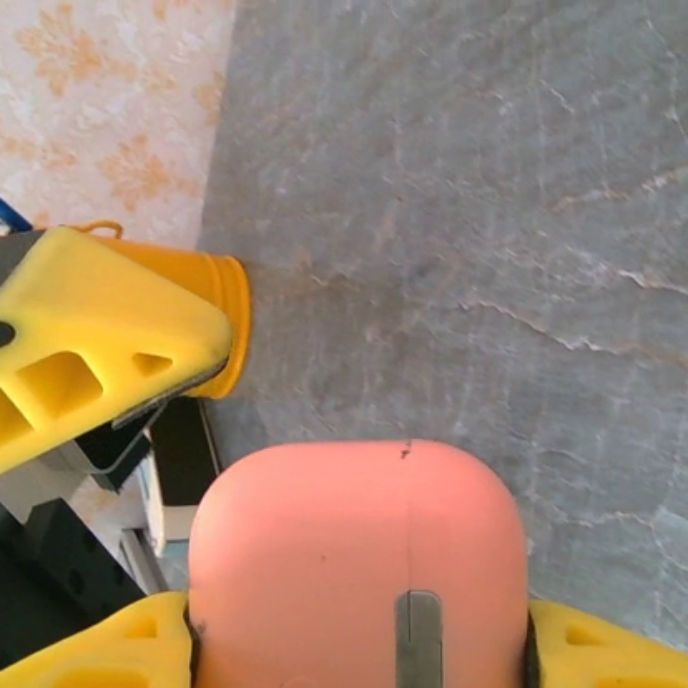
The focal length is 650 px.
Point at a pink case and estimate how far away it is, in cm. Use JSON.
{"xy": [314, 535], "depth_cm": 7.7}
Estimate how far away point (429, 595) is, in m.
0.075
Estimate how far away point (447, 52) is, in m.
0.245
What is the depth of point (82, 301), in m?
0.106
